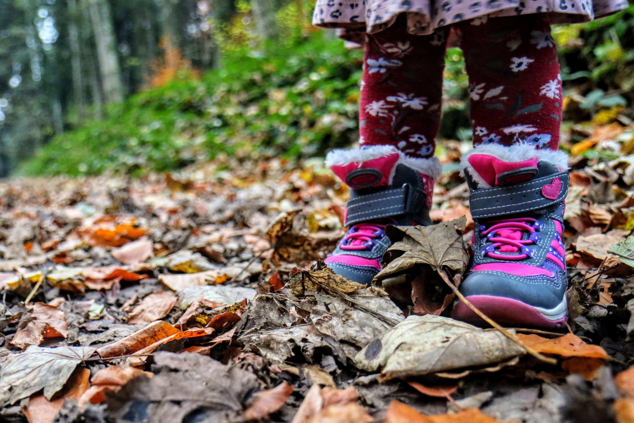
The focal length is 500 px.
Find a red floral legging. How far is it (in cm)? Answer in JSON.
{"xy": [490, 73], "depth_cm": 39.1}
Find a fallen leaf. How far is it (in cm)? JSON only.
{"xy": [434, 347], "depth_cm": 28.5}
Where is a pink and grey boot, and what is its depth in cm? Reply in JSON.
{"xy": [517, 236], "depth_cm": 37.4}
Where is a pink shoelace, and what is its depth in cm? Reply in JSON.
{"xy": [511, 238], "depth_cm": 37.7}
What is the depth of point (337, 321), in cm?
33.3
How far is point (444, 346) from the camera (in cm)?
28.5
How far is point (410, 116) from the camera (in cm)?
45.1
